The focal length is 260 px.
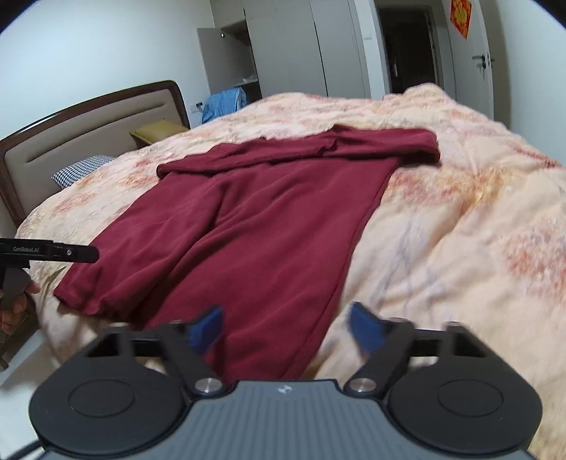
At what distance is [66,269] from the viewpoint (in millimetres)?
269

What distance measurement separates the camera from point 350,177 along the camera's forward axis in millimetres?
312

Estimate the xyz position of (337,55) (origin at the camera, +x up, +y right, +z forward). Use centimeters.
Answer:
(209.0, 55.8, 228.8)

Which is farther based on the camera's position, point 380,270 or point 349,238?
point 349,238

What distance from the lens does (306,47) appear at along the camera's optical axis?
2324mm

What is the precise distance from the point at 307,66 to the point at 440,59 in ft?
7.322

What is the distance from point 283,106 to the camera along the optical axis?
1.520 meters

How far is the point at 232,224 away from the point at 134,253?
11.1 cm

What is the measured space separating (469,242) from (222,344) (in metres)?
0.212

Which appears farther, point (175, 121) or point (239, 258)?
point (175, 121)

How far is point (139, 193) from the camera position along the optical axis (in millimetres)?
451

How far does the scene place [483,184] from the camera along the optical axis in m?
0.239

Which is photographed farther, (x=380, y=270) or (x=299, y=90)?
(x=299, y=90)

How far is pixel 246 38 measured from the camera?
2.888 meters

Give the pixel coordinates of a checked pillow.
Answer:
[81, 169]

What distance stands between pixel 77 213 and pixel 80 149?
142.3 cm

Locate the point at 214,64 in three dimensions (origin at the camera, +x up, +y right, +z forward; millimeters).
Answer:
(2282, -906, 2632)

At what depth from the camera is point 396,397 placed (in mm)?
53
